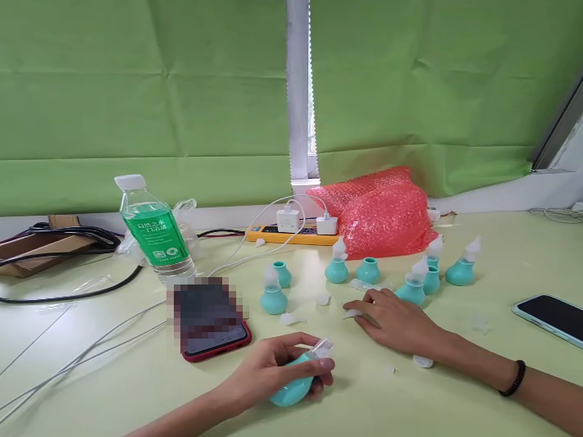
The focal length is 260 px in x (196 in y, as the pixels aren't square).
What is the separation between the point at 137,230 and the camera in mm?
359

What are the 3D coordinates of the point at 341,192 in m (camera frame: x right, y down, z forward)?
(0.108, -0.073, 0.583)

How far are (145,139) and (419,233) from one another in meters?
0.62

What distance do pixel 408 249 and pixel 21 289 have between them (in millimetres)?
704

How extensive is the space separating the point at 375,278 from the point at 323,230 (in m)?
0.18

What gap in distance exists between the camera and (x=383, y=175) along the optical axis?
0.62 meters

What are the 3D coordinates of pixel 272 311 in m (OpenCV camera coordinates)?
(-0.027, 0.169, 0.337)

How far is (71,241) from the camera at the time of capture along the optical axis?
20.70 inches

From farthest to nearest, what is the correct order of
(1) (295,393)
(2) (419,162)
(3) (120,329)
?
(2) (419,162), (3) (120,329), (1) (295,393)

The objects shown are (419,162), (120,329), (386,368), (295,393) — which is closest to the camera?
(295,393)

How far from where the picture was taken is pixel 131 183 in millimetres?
350

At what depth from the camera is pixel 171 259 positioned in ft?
1.27

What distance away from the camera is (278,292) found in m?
0.34

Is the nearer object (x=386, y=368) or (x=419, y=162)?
(x=386, y=368)

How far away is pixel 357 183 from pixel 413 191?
12.4 centimetres

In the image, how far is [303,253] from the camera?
0.53m

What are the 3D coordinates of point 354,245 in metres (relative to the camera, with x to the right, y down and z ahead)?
(0.121, 0.069, 0.492)

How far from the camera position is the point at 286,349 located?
23.4 centimetres

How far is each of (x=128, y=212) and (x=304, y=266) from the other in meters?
0.30

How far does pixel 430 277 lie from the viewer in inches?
14.24

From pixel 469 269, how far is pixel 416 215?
0.581 ft

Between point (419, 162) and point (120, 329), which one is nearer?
point (120, 329)
